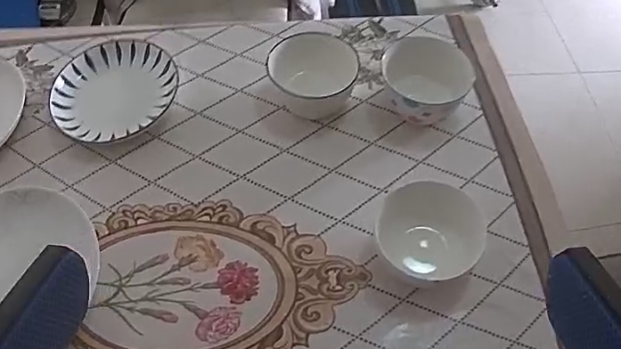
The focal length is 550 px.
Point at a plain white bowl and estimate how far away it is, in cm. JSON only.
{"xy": [432, 233], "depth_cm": 58.5}
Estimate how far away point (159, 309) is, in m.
0.523
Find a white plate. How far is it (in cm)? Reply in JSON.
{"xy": [120, 85], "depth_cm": 72.8}
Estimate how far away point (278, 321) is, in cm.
51.9
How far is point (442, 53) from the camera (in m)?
0.700
